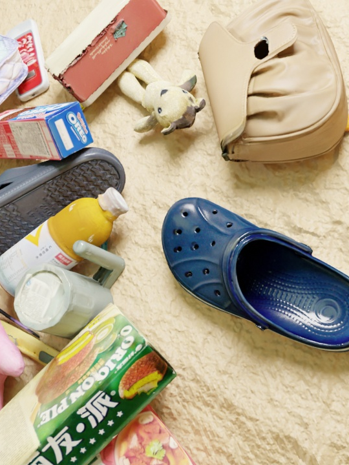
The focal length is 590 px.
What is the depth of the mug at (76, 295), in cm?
71.6
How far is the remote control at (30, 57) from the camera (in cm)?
91.8
